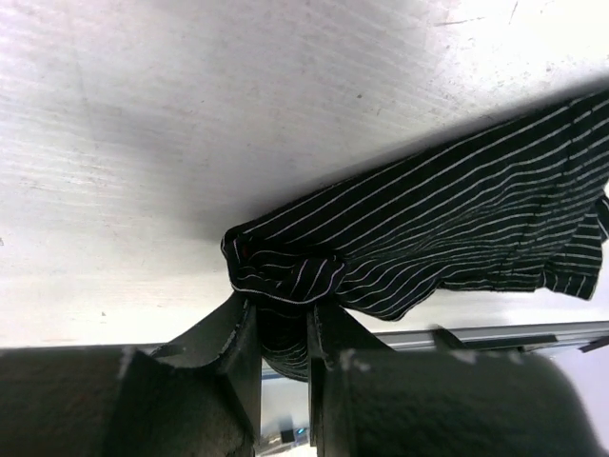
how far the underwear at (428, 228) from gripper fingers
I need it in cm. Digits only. 5.6
